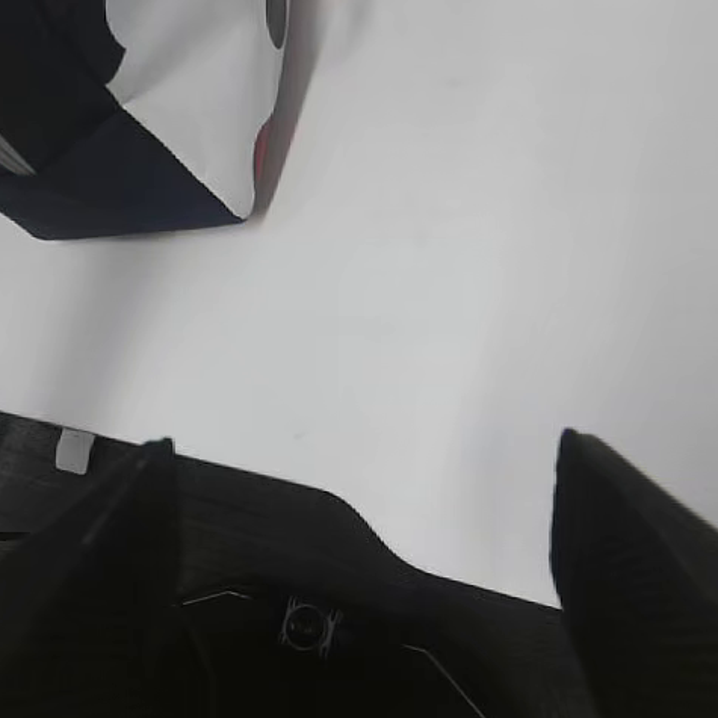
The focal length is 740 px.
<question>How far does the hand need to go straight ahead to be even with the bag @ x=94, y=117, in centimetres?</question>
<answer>26.9 cm</answer>
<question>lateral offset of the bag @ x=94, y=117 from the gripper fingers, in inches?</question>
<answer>4.8 in to the left</answer>
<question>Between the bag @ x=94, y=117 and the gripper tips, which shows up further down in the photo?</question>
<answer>the gripper tips</answer>
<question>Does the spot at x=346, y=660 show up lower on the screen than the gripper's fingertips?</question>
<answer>yes</answer>
